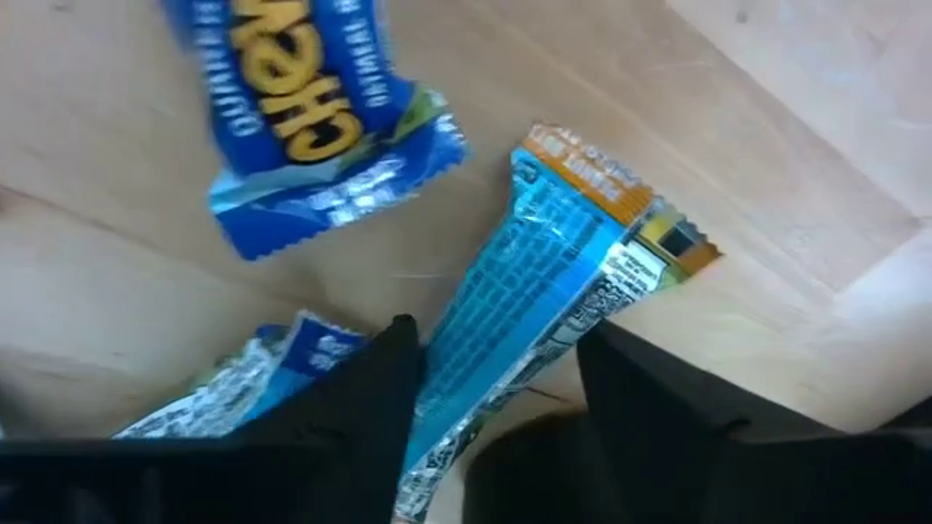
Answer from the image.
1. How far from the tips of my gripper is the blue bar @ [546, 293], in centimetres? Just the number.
2.6
